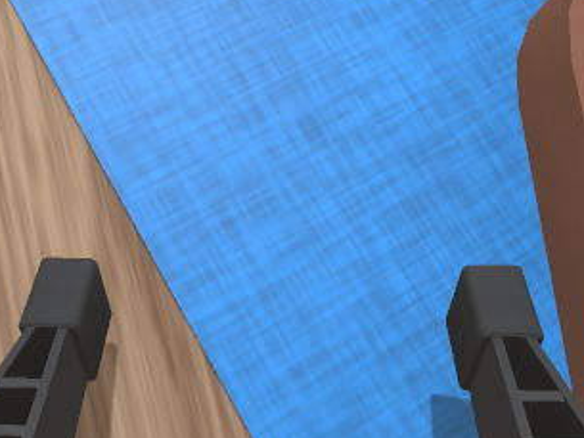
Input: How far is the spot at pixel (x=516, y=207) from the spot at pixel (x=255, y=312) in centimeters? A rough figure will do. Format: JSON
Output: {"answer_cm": 7}
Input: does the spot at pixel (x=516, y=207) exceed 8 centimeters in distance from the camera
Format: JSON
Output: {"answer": true}
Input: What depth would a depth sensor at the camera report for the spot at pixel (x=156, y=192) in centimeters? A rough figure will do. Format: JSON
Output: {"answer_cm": 14}
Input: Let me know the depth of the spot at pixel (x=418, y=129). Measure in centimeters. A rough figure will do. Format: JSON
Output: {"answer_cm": 16}
